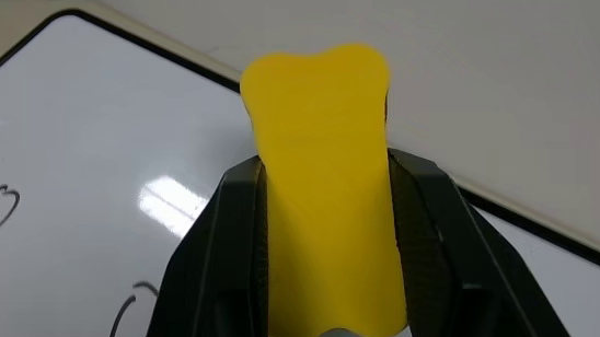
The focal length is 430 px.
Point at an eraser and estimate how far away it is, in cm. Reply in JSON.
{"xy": [325, 196], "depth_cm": 9.3}
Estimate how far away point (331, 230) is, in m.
0.091
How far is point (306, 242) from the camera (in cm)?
9.1
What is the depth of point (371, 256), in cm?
8.8
